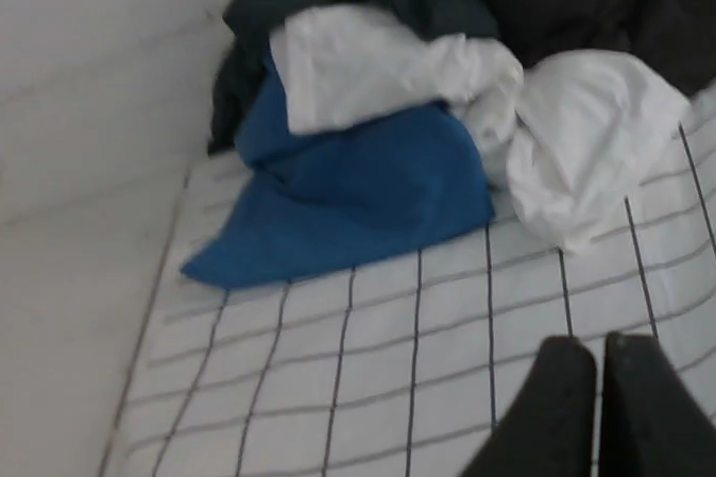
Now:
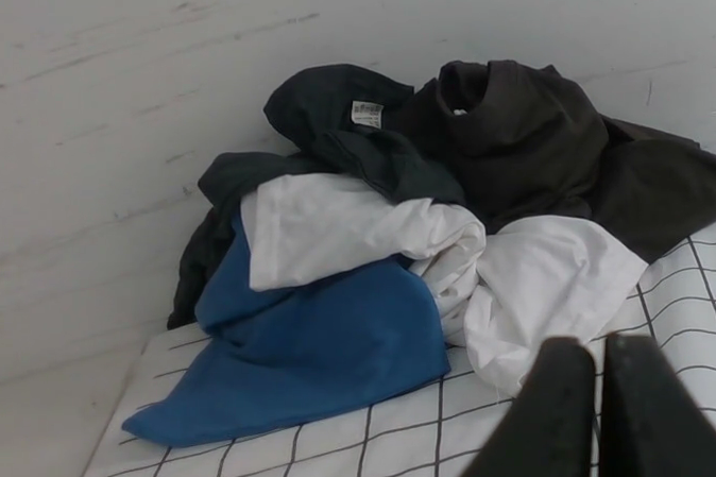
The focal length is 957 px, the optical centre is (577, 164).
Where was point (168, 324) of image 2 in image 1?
[208, 150]
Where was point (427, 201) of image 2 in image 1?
[461, 37]
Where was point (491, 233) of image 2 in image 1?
[528, 70]
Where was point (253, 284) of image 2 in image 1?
[292, 127]
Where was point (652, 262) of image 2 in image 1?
[694, 98]
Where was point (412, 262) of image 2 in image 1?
[451, 106]
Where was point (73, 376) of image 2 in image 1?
[121, 201]
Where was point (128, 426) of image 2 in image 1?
[184, 269]
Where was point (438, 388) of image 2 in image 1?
[484, 234]
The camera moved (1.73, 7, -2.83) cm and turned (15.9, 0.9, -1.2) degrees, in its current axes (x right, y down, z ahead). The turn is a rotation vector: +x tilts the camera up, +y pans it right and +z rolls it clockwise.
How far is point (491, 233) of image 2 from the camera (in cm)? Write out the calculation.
In image 1: (528, 70)
Lens distortion: small
Without the rotation = (528, 70) rotated by (-15.9, -0.9, 1.2) degrees = (511, 337)
Parallax in y = 337 − 233 = 104 px
Pixels from centre = 337 − 164 = 173 px
Depth = (focal length × move down − pixels from centre × move ahead) / parallax = (957 × 7 − 173 × (-2.83)) / 104 = (6699 − (-489.59)) / 104 = 7188.59 / 104 = 69.1 cm
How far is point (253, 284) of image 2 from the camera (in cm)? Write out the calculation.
In image 1: (292, 127)
Lens distortion: small
Without the rotation = (292, 127) rotated by (-15.9, -0.9, 1.2) degrees = (265, 391)
Parallax in y = 391 − 284 = 107 px
Pixels from centre = 391 − 164 = 227 px
Depth = (focal length × move down − pixels from centre × move ahead) / parallax = (957 × 7 − 227 × (-2.83)) / 107 = (6699 − (-642.41)) / 107 = 7341.41 / 107 = 68.6 cm
